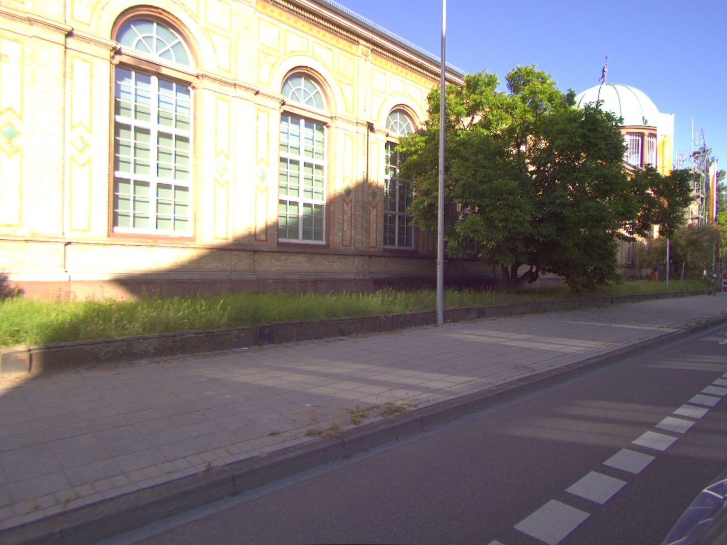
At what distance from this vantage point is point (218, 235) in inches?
514

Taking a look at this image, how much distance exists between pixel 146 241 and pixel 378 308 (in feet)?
21.0

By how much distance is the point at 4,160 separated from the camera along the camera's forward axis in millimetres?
9637

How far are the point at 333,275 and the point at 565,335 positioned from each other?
27.1ft

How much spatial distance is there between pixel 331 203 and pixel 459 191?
4943 mm

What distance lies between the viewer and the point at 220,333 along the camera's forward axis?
22.9 feet

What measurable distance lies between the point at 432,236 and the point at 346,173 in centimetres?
545

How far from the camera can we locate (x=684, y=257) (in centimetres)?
3535

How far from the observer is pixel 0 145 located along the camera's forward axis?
377 inches

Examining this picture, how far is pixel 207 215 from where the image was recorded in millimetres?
12821

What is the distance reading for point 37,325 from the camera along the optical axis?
19.0ft

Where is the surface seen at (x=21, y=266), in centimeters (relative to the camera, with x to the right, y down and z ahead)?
(-757, -12, 983)

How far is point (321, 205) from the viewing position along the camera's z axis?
1641 centimetres

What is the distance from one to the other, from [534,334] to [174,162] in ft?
33.7

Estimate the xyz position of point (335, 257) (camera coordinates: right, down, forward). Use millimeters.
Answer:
(-996, -522, 16055)

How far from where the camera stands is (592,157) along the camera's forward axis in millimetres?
12823

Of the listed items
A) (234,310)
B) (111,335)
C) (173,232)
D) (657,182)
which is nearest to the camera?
(111,335)

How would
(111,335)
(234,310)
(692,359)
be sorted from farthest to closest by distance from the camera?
(692,359)
(234,310)
(111,335)

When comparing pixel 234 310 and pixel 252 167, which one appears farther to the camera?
pixel 252 167

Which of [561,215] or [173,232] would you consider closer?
[173,232]

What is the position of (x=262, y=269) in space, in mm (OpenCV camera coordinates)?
(-3147, -98, 14015)

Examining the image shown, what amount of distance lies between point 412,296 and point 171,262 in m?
6.77

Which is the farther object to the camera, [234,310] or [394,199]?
[394,199]
